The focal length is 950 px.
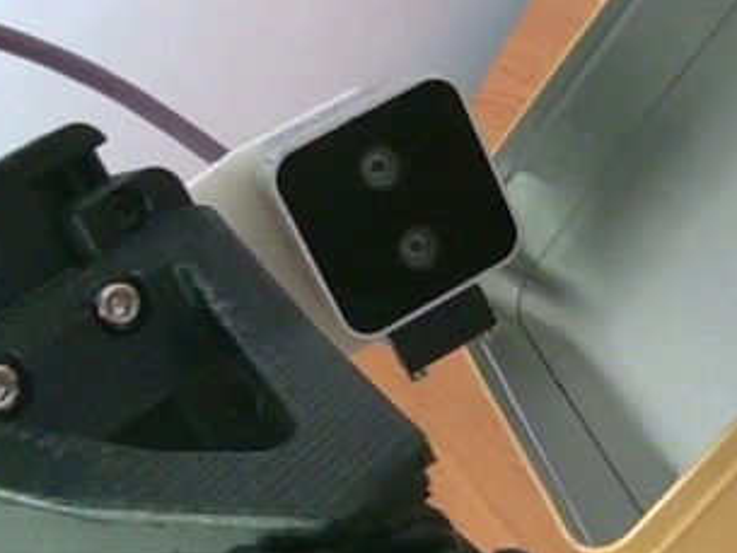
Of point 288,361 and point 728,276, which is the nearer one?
point 288,361

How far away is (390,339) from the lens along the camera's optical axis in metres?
0.19

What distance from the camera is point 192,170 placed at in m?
0.58

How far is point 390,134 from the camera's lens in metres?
0.18

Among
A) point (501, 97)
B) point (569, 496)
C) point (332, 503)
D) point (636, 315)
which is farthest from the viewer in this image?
point (501, 97)

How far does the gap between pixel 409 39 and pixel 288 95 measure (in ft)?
0.27

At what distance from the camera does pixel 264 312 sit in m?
0.12

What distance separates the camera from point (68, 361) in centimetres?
13.4

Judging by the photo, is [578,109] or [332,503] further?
[578,109]

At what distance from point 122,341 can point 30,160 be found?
3.8 cm

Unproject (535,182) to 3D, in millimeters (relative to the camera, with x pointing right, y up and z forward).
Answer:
(71, 40, 401)

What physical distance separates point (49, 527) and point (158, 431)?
0.04 metres

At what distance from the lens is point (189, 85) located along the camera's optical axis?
0.56 m

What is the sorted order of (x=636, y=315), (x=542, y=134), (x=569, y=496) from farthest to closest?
(x=542, y=134), (x=636, y=315), (x=569, y=496)

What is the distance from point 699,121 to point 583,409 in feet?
0.41

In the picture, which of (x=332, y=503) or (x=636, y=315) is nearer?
(x=332, y=503)

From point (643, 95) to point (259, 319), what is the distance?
0.31m

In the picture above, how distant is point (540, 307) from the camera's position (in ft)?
1.36

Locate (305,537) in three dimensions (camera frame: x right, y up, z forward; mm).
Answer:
(-6, -25, 91)

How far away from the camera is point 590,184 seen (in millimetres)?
408

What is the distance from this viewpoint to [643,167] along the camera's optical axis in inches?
15.60

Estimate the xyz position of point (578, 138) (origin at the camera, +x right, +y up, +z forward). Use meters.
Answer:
(0.088, 0.058, 0.396)

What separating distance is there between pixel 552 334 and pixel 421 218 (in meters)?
0.23
